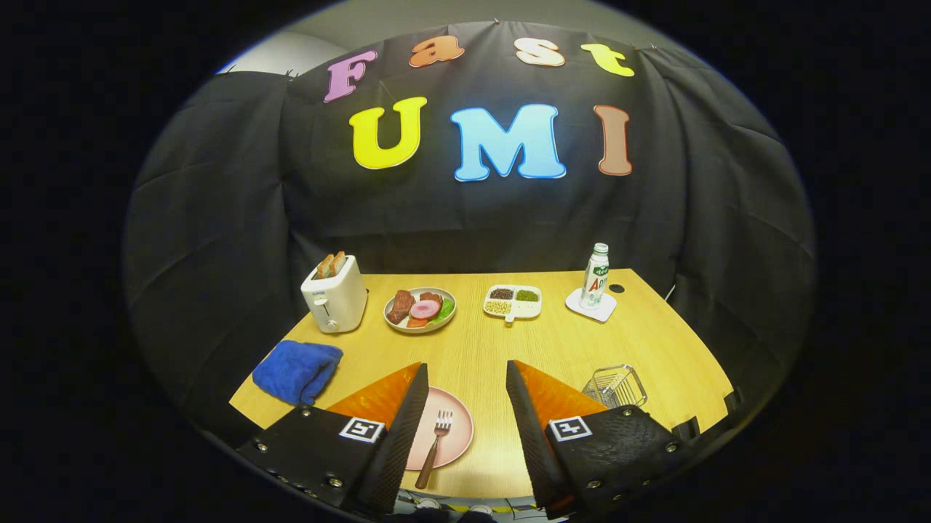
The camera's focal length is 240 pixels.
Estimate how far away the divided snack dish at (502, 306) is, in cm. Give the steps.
Actual size ≈ 16.4 cm
Edges: (484, 301), (541, 306)
Size in the image = √((541 − 484)² + (306 − 301)²) = 57 px
Depth = focal length × actual size ÷ size in the image = 240 × 16.4 ÷ 57 = 69.1 cm
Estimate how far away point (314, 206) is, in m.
0.85
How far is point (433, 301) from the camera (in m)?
0.66
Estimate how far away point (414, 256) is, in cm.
90.7
